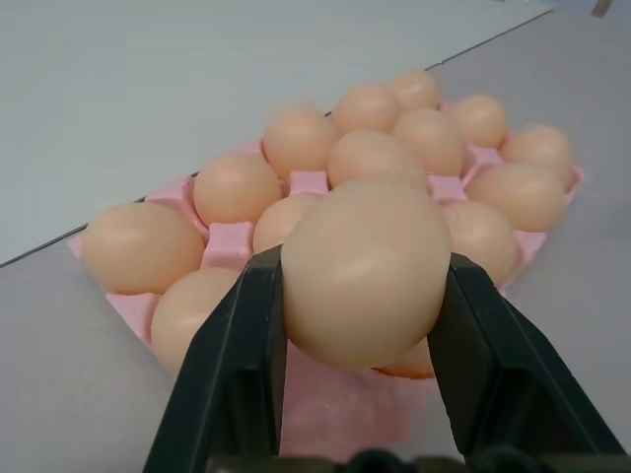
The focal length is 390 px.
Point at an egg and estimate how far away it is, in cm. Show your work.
Pixel: (139, 246)
Endpoints: (82, 248), (203, 248)
Size in pixels = 203 - 82 = 121 px
Real size ≈ 4.1 cm
Depth = focal length × real size / size in pixels = 390 × 4.1 / 121 = 13.2 cm
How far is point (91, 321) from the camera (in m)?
0.157
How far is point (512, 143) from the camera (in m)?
0.211
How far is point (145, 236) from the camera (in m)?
0.137
